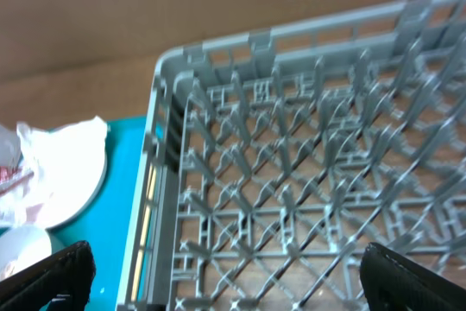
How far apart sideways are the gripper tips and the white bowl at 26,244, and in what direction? For the white bowl at 26,244: 11.8 inches left.
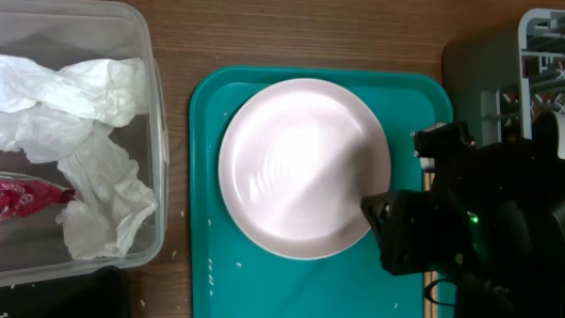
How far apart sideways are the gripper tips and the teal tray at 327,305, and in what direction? For the teal tray at 327,305: 1.6 inches right.
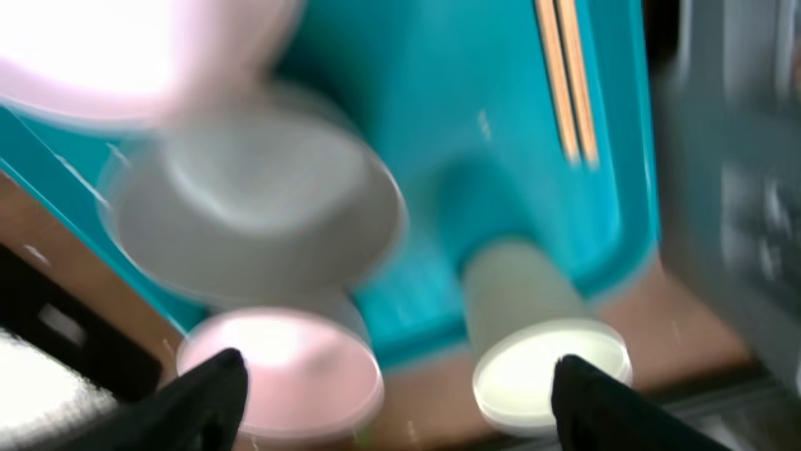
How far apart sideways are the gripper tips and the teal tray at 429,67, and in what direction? For the teal tray at 429,67: 0.6 inches right.
